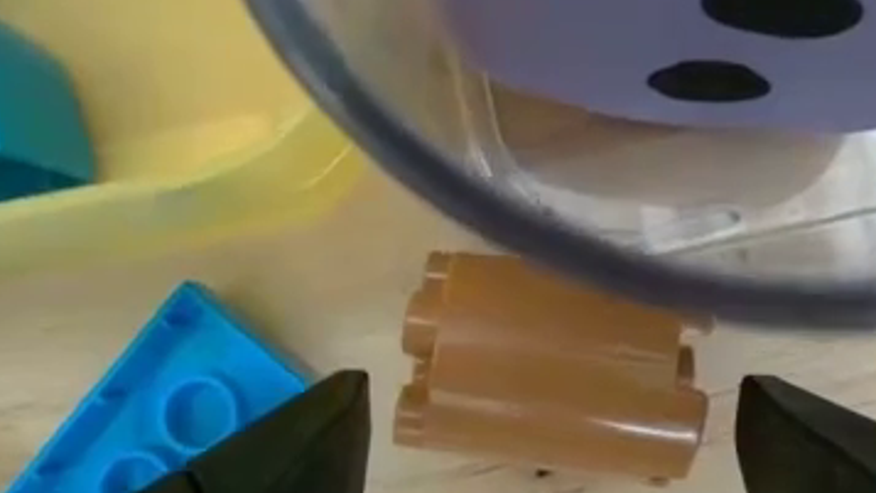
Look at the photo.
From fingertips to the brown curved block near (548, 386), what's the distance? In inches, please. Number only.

0.1

